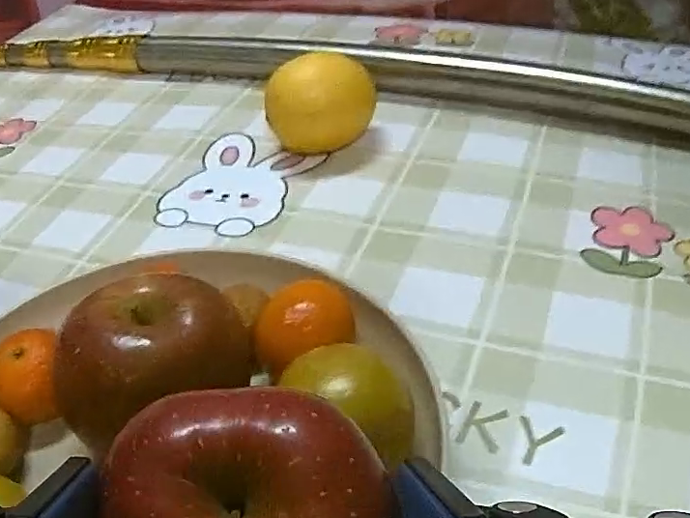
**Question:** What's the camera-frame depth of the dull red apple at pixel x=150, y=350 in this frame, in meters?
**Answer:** 0.218 meters

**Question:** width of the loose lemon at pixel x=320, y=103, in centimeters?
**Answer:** 6.0 centimeters

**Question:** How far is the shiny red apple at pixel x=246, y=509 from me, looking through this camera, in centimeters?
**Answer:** 12.7 centimeters

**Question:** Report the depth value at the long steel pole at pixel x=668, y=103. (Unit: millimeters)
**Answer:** 343 millimeters

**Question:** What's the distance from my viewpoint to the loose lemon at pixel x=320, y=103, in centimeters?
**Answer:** 36.6 centimeters

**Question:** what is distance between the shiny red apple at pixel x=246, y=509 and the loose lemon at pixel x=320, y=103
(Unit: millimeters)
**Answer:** 280 millimeters

